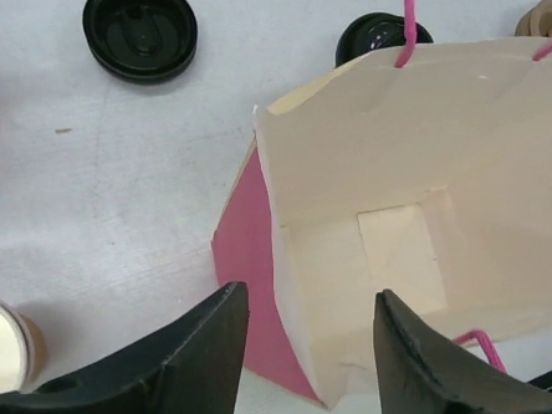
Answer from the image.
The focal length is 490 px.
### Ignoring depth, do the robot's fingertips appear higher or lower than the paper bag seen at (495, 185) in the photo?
lower

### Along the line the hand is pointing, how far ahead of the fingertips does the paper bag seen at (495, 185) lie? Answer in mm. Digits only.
192

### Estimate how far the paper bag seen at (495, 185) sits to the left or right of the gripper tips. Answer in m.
right 0.133

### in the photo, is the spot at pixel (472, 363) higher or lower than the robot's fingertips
lower

